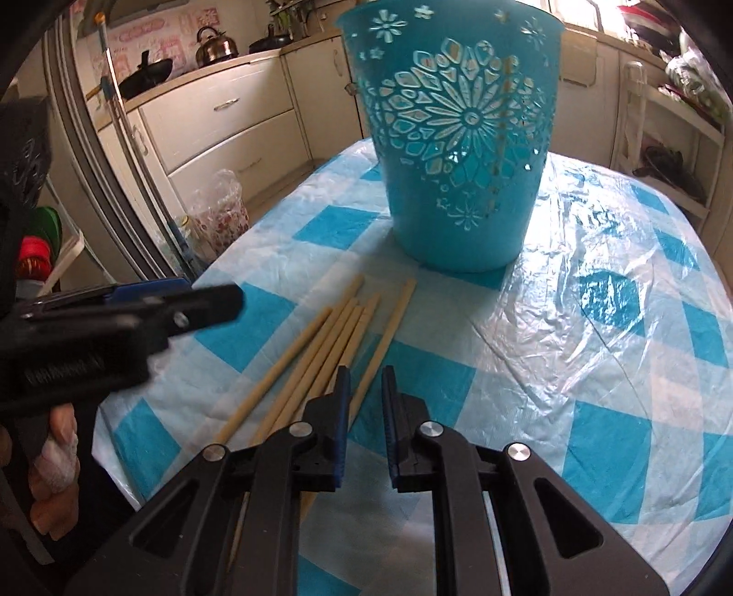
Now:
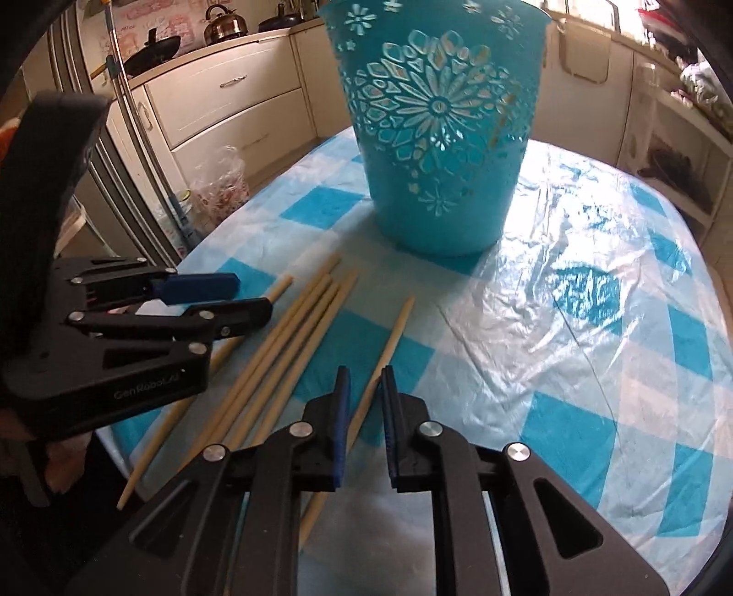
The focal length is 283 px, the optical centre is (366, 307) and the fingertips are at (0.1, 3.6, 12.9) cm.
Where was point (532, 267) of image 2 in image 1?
[557, 278]
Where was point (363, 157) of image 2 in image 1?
[383, 173]
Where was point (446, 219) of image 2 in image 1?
[473, 234]
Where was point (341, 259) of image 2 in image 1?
[365, 281]
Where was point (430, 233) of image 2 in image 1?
[457, 249]
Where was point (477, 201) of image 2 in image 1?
[503, 214]
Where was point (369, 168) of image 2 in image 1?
[391, 185]
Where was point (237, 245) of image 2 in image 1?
[249, 270]
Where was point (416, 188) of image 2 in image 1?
[445, 203]
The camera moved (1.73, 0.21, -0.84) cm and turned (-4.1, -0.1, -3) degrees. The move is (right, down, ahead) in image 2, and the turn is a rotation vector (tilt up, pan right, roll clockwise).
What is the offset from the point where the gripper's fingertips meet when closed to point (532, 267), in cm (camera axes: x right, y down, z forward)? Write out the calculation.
Match in image 1: (557, 278)
Lens distortion: too large to triangulate
Estimated depth: about 15.9 cm
Right of the camera: about 10.8 cm
Down from the camera: about -2.6 cm
From the fingertips = (right, down, depth) - fingertips = (10.8, -2.6, 15.9) - (0.1, 3.6, 12.9) = (10.7, -6.2, 3.0) cm
Between the fingers? no
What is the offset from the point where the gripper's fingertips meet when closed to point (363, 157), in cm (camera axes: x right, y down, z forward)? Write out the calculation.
Match in image 1: (383, 173)
Lens distortion: too large to triangulate
Estimated depth: about 15.3 cm
Right of the camera: about -0.2 cm
Down from the camera: about -9.0 cm
From the fingertips = (right, down, depth) - fingertips = (-0.2, -9.0, 15.3) - (0.1, 3.6, 12.9) = (-0.3, -12.6, 2.4) cm
Between the fingers? no
